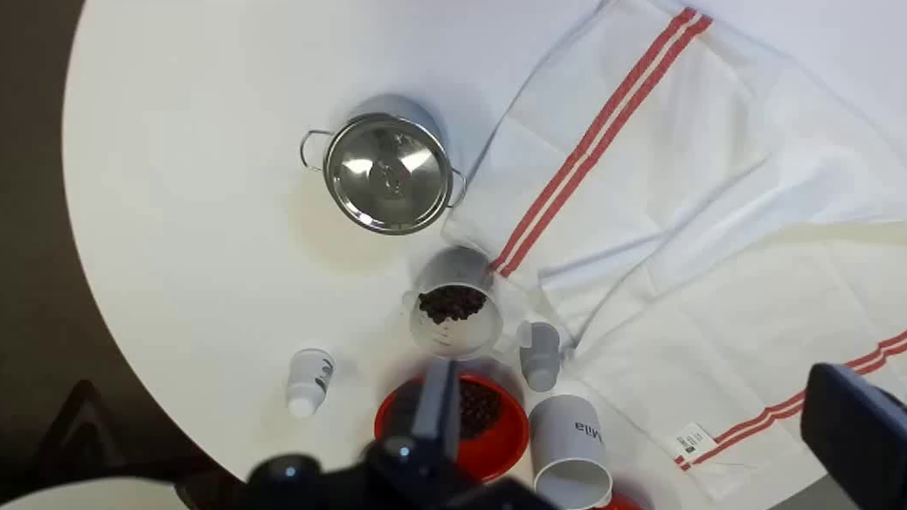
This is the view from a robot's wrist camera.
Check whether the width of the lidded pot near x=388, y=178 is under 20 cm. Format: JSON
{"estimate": true}
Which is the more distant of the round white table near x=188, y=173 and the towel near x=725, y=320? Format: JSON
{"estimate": "towel"}
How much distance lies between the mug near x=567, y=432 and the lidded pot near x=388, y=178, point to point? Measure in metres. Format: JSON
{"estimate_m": 0.333}
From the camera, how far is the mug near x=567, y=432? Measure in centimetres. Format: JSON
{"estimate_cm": 67.9}
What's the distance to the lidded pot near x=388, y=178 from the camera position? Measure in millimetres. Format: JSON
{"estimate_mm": 505}
